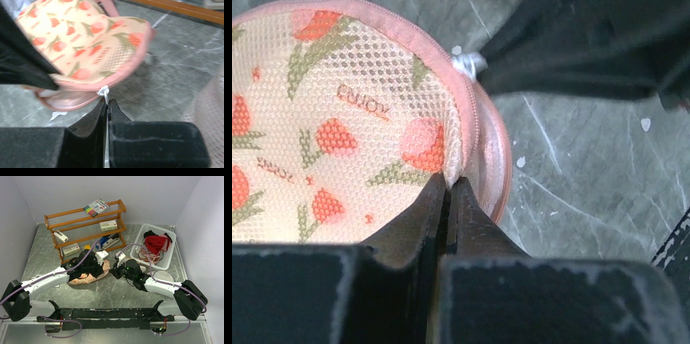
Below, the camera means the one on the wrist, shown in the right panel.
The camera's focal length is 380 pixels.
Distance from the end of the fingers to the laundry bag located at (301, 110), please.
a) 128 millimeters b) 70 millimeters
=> b
